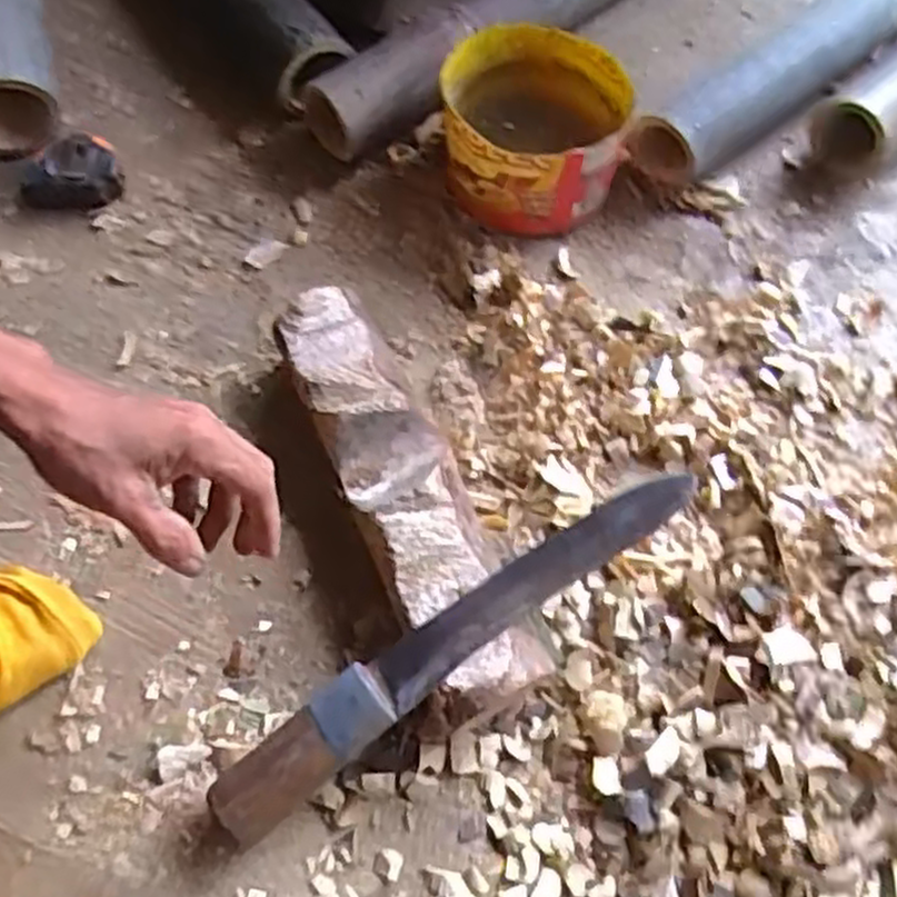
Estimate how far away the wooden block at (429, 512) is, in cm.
58.6
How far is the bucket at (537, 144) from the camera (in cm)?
75.9
